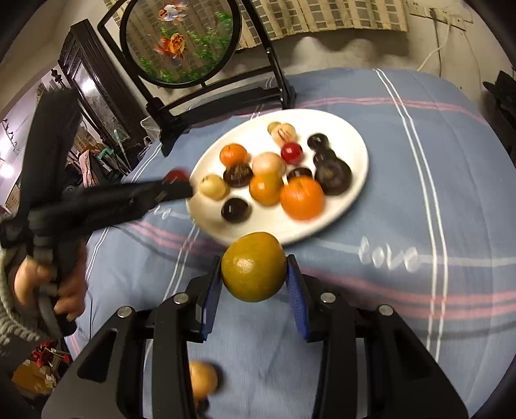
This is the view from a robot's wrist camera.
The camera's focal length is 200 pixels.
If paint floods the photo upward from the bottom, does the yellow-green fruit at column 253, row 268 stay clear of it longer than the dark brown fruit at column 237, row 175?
no
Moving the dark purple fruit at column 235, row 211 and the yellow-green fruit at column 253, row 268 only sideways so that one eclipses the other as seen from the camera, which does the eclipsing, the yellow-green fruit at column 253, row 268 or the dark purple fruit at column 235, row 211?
the yellow-green fruit
